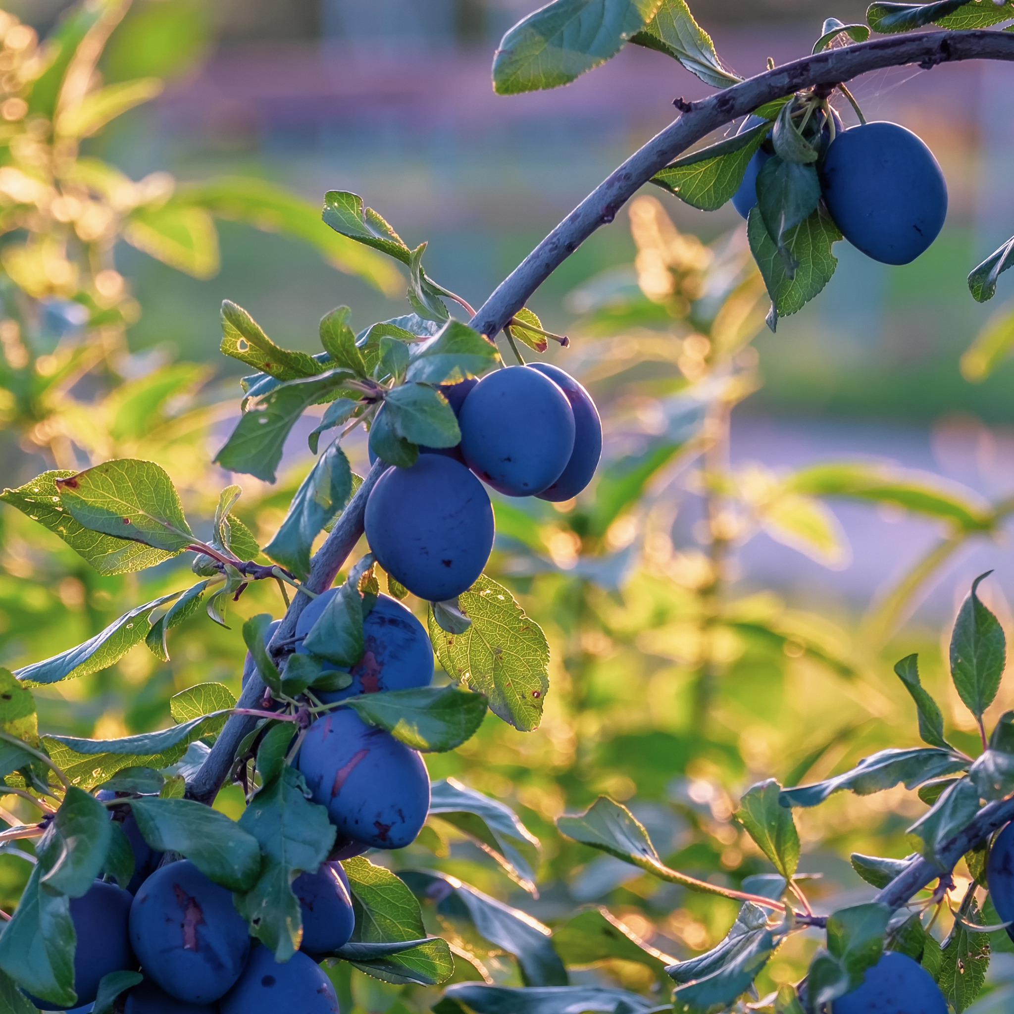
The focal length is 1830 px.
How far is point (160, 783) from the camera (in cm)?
52.8
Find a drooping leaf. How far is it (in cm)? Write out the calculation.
Pixel: (283, 858)
Edges: (275, 959), (293, 769)
Apparent size = √((293 - 275)² + (959 - 769)²) = 191 px
Real size ≈ 5.2 cm
Distance from the camera = focal length × real size / apparent size = 1830 × 5.2 / 191 = 49.8 cm
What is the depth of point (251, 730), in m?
0.531
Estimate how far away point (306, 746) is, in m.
0.516
